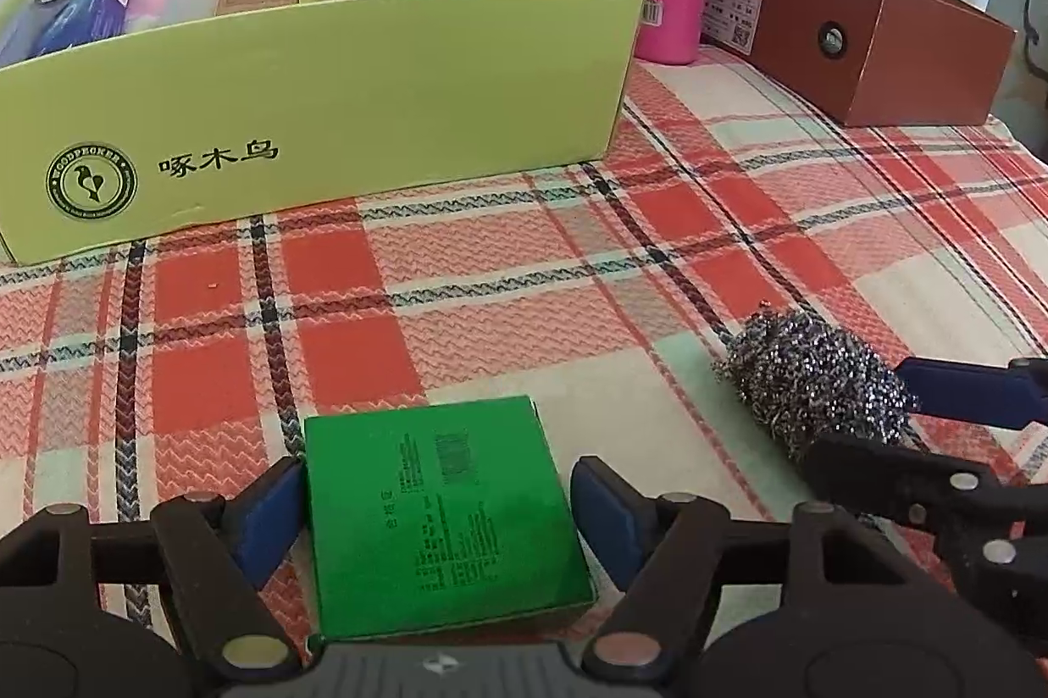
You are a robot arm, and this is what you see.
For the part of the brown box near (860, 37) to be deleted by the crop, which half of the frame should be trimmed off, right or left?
right
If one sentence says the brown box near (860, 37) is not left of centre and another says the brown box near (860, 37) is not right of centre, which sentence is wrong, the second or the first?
the second
